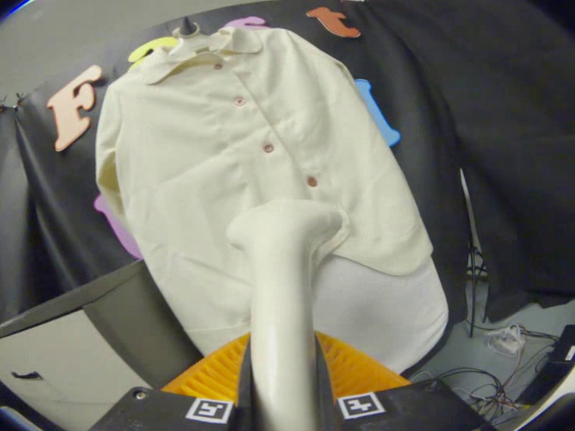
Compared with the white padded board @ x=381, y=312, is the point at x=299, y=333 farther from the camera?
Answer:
nope
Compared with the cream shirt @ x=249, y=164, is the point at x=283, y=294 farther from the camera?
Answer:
nope
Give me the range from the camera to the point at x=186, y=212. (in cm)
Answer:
roughly 32.0 centimeters
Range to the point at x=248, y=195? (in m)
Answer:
roughly 0.339 meters
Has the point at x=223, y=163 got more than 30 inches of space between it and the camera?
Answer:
nope
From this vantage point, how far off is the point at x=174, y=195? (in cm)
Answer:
roughly 32.1 centimeters
